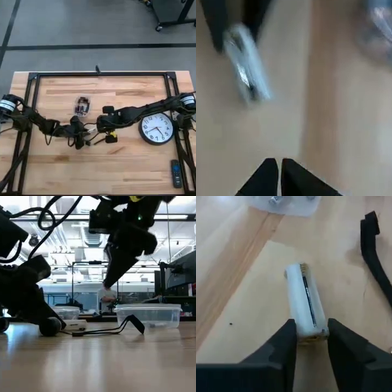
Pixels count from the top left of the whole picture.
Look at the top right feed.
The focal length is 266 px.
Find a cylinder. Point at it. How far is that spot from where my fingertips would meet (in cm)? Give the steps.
Where the fingertips would meet: pixel (286, 173), depth: about 10.9 cm
Cylinder: pixel (247, 71), depth: about 18.8 cm
Forward = object depth - fingertip depth = 18.8 - 10.9 = 7.9 cm
Right of the fingertips: about -2.0 cm
Down from the fingertips: about -5.9 cm
Straight-line distance = sqrt(forward^2 + right^2 + down^2) = sqrt(7.9^2 + (-2.0)^2 + (-5.9)^2) = 10.1 cm
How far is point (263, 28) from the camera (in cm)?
20.3
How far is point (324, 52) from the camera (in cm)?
21.3
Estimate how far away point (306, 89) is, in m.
0.206
